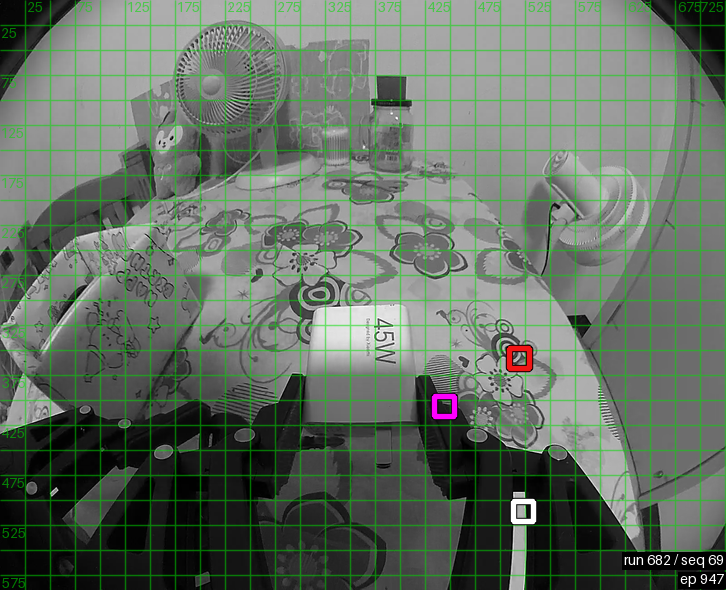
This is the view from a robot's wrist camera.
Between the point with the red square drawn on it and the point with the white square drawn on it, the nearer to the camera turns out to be the point with the white square drawn on it.
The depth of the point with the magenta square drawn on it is 9.4 cm.
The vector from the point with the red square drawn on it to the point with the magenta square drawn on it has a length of 13.3 cm.
